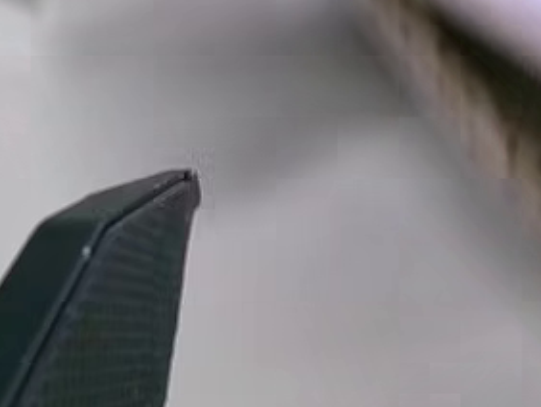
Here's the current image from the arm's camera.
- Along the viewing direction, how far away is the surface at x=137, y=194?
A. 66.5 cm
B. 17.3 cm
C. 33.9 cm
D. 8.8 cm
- D
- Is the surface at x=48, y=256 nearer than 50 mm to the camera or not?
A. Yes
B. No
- B
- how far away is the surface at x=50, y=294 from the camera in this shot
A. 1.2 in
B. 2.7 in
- B
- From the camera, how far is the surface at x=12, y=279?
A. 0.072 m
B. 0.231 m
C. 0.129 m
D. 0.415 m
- A
